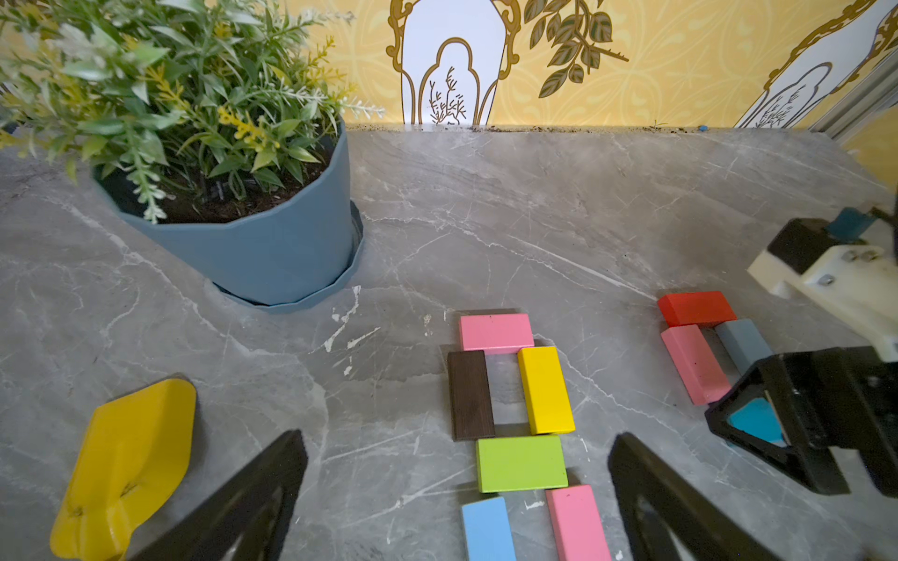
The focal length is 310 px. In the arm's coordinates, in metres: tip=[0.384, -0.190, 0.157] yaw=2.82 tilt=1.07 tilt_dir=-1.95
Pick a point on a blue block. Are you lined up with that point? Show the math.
Blue block: pixel (488, 530)
Spot straight below the gripper: (428, 476)
Error right in the image: about 0.038 m
Error up in the image: about -0.028 m
Image right, in the arm's axes = (cos(yaw), sin(yaw)) = (cos(2.82), sin(2.82)) = (-0.949, 0.316)
Image up, in the arm's axes = (-sin(yaw), cos(yaw)) = (-0.316, -0.949)
Move = error right * image right + error up * image up = 0.038 * (-0.949, 0.316) + (-0.028) * (-0.316, -0.949) = (-0.027, 0.039) m
Target = tip + move = (0.384, -0.190) + (-0.027, 0.039) = (0.357, -0.151) m
Length of the move = sqrt((-0.027)^2 + 0.039^2) = 0.047 m
Lined up (within 0.02 m)? 0.047 >= 0.02, so no
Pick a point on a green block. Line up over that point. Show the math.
Green block: pixel (522, 462)
Spot straight below the gripper: (428, 476)
Error right in the image: about 0.063 m
Error up in the image: about 0.007 m
Image right, in the arm's axes = (cos(yaw), sin(yaw)) = (cos(2.82), sin(2.82)) = (-0.949, 0.316)
Image up, in the arm's axes = (-sin(yaw), cos(yaw)) = (-0.316, -0.949)
Move = error right * image right + error up * image up = 0.063 * (-0.949, 0.316) + 0.007 * (-0.316, -0.949) = (-0.062, 0.013) m
Target = tip + move = (0.384, -0.190) + (-0.062, 0.013) = (0.322, -0.177) m
Length of the move = sqrt((-0.062)^2 + 0.013^2) = 0.063 m
Lined up already (within 0.02 m)? 0.063 >= 0.02, so no
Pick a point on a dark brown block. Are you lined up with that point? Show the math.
Dark brown block: pixel (469, 386)
Spot straight below the gripper: (428, 476)
Error right in the image: about 0.028 m
Error up in the image: about 0.053 m
Image right, in the arm's axes = (cos(yaw), sin(yaw)) = (cos(2.82), sin(2.82)) = (-0.949, 0.316)
Image up, in the arm's axes = (-sin(yaw), cos(yaw)) = (-0.316, -0.949)
Move = error right * image right + error up * image up = 0.028 * (-0.949, 0.316) + 0.053 * (-0.316, -0.949) = (-0.043, -0.041) m
Target = tip + move = (0.384, -0.190) + (-0.043, -0.041) = (0.341, -0.231) m
Length of the move = sqrt((-0.043)^2 + (-0.041)^2) = 0.059 m
Lined up (within 0.02 m)? 0.059 >= 0.02, so no
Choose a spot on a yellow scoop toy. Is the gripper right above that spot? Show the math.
Yellow scoop toy: pixel (135, 449)
Spot straight below the gripper: (428, 476)
Error right in the image: about -0.180 m
Error up in the image: about 0.012 m
Image right, in the arm's axes = (cos(yaw), sin(yaw)) = (cos(2.82), sin(2.82)) = (-0.949, 0.316)
Image up, in the arm's axes = (-sin(yaw), cos(yaw)) = (-0.316, -0.949)
Move = error right * image right + error up * image up = -0.180 * (-0.949, 0.316) + 0.012 * (-0.316, -0.949) = (0.167, -0.068) m
Target = tip + move = (0.384, -0.190) + (0.167, -0.068) = (0.551, -0.258) m
Length of the move = sqrt(0.167^2 + (-0.068)^2) = 0.180 m
Lined up (within 0.02 m)? 0.180 >= 0.02, so no
